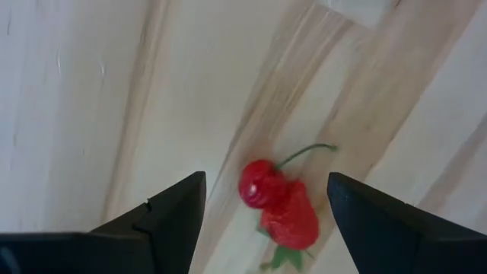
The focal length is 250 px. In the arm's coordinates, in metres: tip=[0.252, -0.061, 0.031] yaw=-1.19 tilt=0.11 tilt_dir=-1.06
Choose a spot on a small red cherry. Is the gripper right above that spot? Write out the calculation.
Small red cherry: pixel (259, 183)
Spot straight below the gripper: (259, 159)
Error right in the image ≈ -0.002 m
Error up in the image ≈ -0.010 m
Image right, in the arm's axes = (cos(yaw), sin(yaw)) = (cos(-1.19), sin(-1.19)) = (0.372, -0.928)
Image up, in the arm's axes = (-sin(yaw), cos(yaw)) = (0.928, 0.372)
Move = error right · image right + error up · image up = -0.002 · (0.372, -0.928) + (-0.010) · (0.928, 0.372) = (-0.010, -0.002) m
Goal = tip + move = (0.252, -0.061) + (-0.010, -0.002) = (0.242, -0.063) m
Length of the move = √((-0.010)² + (-0.002)²) = 0.010 m
Lined up (within 0.02 m)? 0.010 < 0.02, so yes
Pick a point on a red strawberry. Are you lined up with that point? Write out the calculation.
Red strawberry: pixel (293, 217)
Spot straight below the gripper: (259, 159)
Error right in the image ≈ 0.016 m
Error up in the image ≈ -0.028 m
Image right, in the arm's axes = (cos(yaw), sin(yaw)) = (cos(-1.19), sin(-1.19)) = (0.372, -0.928)
Image up, in the arm's axes = (-sin(yaw), cos(yaw)) = (0.928, 0.372)
Move = error right · image right + error up · image up = 0.016 · (0.372, -0.928) + (-0.028) · (0.928, 0.372) = (-0.020, -0.025) m
Goal = tip + move = (0.252, -0.061) + (-0.020, -0.025) = (0.232, -0.086) m
Length of the move = √((-0.020)² + (-0.025)²) = 0.032 m
Lined up (within 0.02 m)? 0.032 ≥ 0.02, so no
